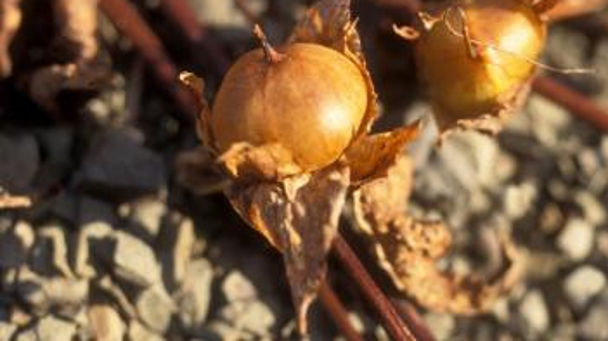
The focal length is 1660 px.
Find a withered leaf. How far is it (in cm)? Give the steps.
Location: (423, 250)
Edge pixels: (359, 189), (487, 308)
Apparent size = √((487 − 359)² + (308 − 189)²) = 175 px
Actual size ≈ 1.1 cm
Distance = focal length × actual size ÷ apparent size = 1660 × 1.1 ÷ 175 = 10.4 cm
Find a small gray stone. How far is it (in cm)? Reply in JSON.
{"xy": [120, 167], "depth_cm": 10.7}
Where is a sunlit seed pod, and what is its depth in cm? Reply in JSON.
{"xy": [291, 102], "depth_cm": 9.7}
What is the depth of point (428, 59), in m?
0.106
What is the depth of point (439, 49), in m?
0.105
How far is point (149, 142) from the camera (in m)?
0.110
